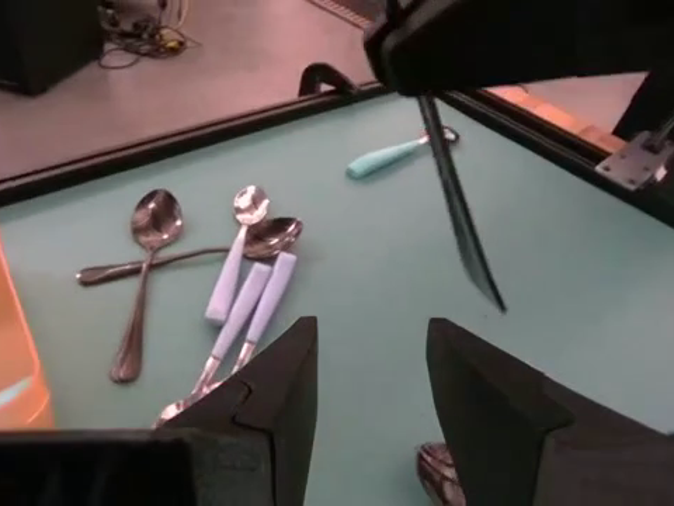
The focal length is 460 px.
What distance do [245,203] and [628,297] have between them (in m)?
0.350

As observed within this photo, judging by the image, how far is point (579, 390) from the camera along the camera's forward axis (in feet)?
1.062

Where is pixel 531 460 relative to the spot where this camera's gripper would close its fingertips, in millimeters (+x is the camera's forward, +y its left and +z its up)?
(-48, -17, -8)

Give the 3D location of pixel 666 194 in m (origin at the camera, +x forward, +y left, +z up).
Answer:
(0.497, -0.361, 0.064)

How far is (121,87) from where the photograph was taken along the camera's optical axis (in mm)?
2211

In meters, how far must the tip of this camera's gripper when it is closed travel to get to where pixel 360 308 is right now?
0.239

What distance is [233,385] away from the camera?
70mm

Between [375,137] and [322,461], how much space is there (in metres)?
0.386

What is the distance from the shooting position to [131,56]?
96.90 inches

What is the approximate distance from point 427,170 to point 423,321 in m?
0.214

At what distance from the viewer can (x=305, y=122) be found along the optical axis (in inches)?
21.35

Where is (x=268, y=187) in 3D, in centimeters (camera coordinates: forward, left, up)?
(43.9, 6.6, 6.3)

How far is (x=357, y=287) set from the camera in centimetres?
36.3

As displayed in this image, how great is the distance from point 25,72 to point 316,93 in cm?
196.7

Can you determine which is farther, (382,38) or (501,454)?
(382,38)

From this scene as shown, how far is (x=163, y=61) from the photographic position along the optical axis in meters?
2.482

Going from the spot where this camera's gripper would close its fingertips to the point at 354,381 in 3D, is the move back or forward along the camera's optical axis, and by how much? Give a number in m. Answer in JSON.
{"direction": "forward", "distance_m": 0.192}

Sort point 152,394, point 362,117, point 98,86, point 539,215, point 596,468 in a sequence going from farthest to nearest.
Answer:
point 98,86 > point 362,117 > point 539,215 > point 152,394 > point 596,468

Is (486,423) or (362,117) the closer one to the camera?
(486,423)

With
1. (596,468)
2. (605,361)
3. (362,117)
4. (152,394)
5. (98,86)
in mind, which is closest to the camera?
(596,468)

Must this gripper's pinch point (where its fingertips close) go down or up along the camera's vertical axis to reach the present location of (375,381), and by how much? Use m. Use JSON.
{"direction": "down", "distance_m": 0.066}

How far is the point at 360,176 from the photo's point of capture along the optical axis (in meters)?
0.472

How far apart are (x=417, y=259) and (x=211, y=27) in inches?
119.99

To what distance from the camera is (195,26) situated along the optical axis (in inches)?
114.49

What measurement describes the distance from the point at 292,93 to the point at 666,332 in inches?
91.09

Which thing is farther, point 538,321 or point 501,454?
point 538,321

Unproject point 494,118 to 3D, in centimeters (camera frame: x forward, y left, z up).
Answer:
(60.6, -21.0, 17.8)
